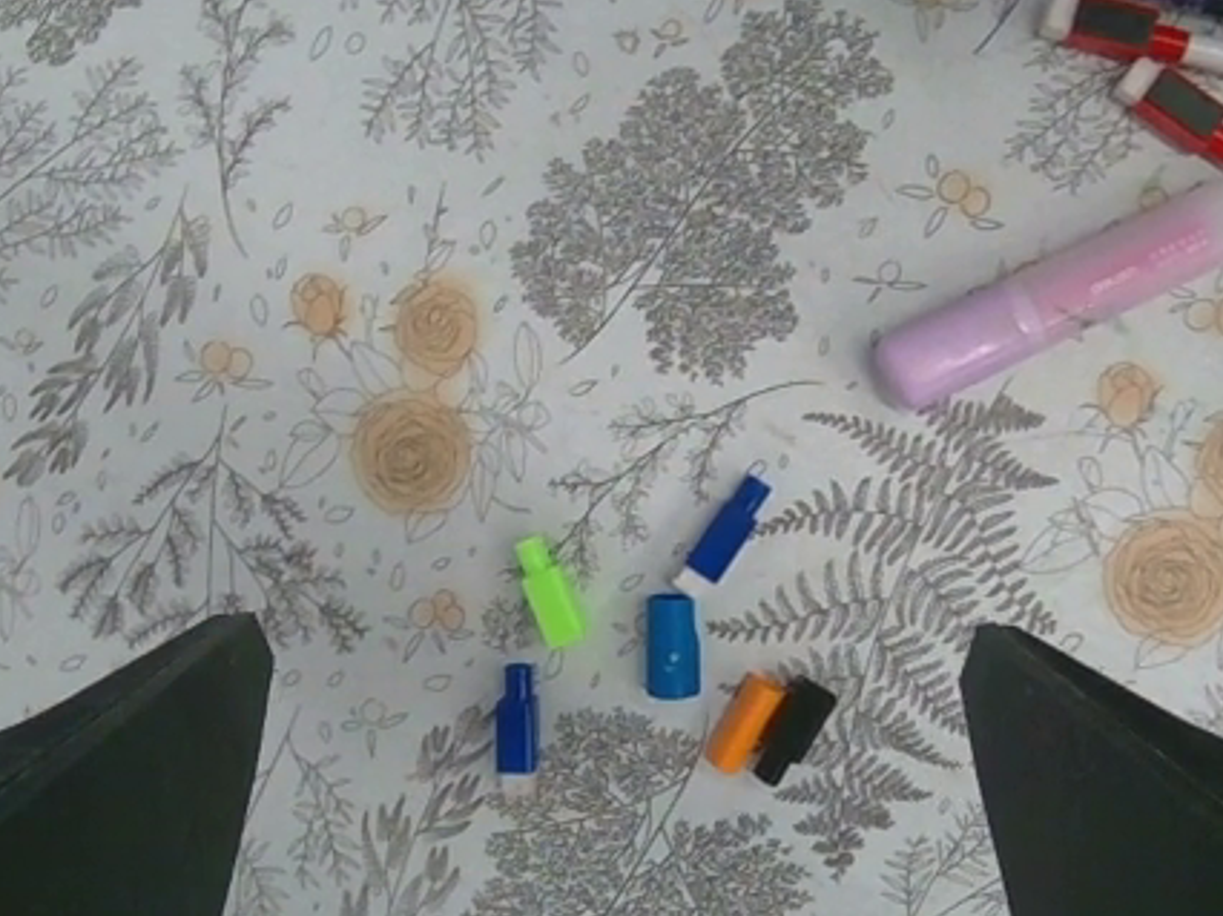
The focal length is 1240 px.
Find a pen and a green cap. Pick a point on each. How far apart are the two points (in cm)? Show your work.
Pen: pixel (1161, 93), depth ~ 35.1 cm
Green cap: pixel (552, 595), depth ~ 38.1 cm
Gap across the image ~ 22.9 cm
Depth gap = 38.1 - 35.1 = 3.0 cm
Straight-line distance = sqrt(gap across the image**2 + depth gap**2) = sqrt(22.9**2 + 3.0**2) = 23.1 cm
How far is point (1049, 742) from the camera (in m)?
0.120
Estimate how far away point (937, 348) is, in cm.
35.7
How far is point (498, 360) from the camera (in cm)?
39.0
